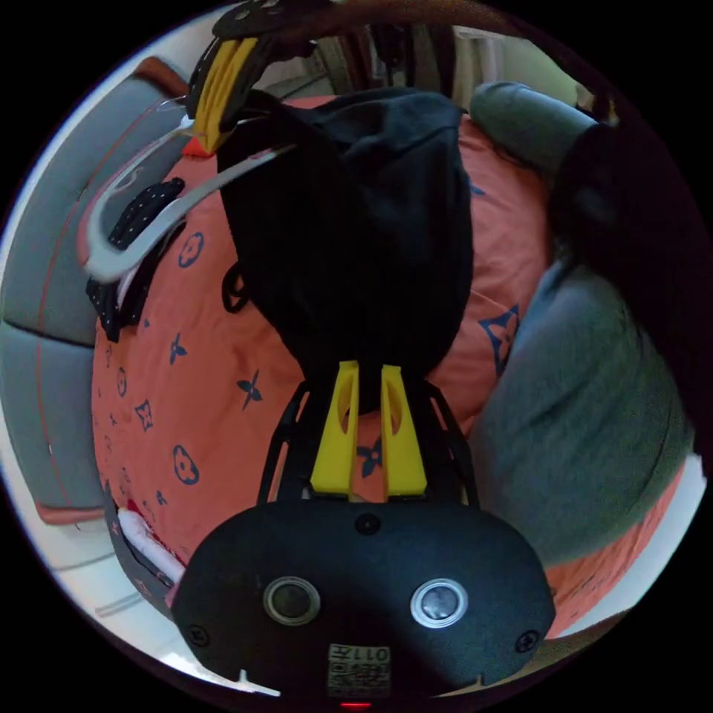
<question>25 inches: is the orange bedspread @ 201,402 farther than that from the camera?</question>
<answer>no</answer>
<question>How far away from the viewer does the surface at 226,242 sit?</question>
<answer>29.5 centimeters</answer>
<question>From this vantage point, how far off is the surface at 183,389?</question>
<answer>28.5 centimeters</answer>
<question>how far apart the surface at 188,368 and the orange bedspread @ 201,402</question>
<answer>6.8 centimeters</answer>
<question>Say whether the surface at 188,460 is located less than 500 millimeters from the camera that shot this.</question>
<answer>yes</answer>
